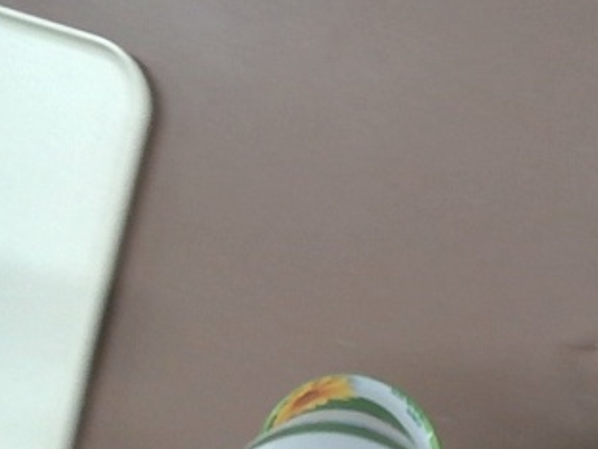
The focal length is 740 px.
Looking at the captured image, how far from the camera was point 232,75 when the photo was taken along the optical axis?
41.1 cm

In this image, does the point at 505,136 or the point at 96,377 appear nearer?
the point at 505,136

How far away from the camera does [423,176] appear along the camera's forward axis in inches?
15.70

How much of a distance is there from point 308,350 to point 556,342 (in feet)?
0.456

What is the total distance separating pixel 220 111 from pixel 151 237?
0.080 metres

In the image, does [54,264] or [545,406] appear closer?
[545,406]

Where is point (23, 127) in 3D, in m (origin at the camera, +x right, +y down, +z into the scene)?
(-0.149, -0.052, 0.428)

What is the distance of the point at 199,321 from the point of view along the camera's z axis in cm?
42.2

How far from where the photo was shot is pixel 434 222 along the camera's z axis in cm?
39.9

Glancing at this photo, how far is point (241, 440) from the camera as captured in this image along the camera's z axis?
0.422 metres

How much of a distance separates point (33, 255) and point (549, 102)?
0.973 feet

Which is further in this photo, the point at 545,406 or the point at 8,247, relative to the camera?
the point at 8,247

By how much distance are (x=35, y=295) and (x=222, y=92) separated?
15.7 cm

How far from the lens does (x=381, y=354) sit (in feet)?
1.338

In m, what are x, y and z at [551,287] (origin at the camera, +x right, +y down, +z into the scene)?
(0.138, 0.034, 0.392)

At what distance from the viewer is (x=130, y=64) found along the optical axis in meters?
0.415

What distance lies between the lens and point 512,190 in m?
0.392

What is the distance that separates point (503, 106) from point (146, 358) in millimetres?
244

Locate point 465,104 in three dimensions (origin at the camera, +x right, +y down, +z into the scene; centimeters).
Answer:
(8.9, -6.4, 39.4)

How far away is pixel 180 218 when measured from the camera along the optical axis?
420 mm
